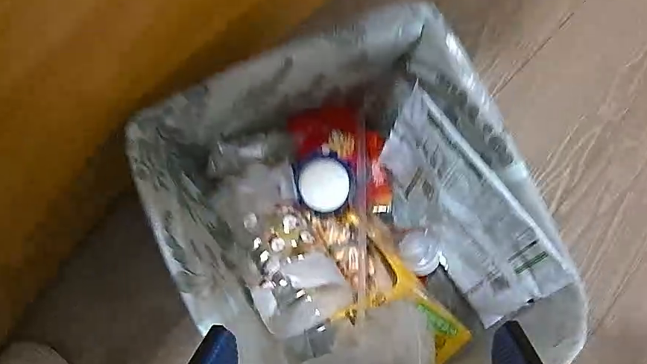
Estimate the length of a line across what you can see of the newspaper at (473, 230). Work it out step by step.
Real size ≈ 18.1 cm
Edges: (390, 133), (533, 300)
Size in the image = √((533 - 390)² + (300 - 133)²) = 220 px
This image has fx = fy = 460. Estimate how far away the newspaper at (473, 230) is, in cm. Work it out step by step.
Depth = focal length × real size / size in the image = 460 × 18.1 / 220 = 37.8 cm
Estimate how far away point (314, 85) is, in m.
0.315
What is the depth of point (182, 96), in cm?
23.9
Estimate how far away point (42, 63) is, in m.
0.135
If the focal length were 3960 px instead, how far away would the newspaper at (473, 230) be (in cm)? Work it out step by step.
Depth = focal length × real size / size in the image = 3960 × 18.1 / 220 = 325.8 cm
